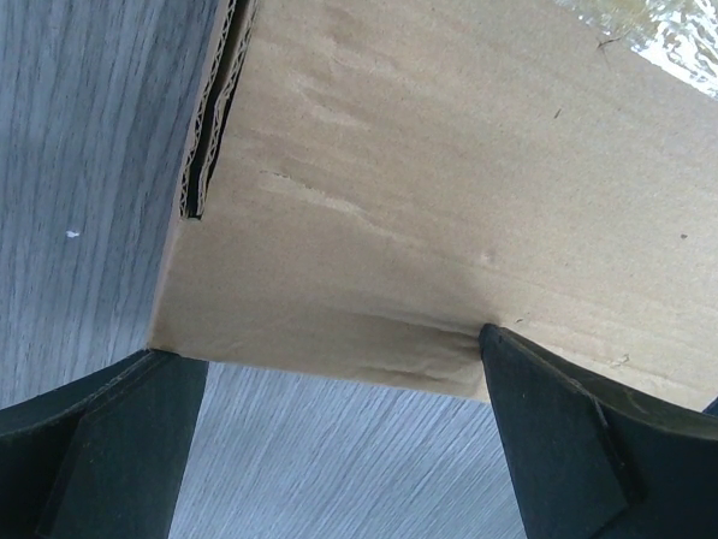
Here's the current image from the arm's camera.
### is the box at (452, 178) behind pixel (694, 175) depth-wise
no

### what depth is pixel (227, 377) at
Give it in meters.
around 0.16 m

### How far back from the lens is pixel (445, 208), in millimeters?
around 119 mm

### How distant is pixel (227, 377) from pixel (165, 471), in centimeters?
around 5 cm

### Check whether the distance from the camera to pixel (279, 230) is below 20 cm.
yes

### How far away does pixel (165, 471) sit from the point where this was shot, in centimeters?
around 11 cm

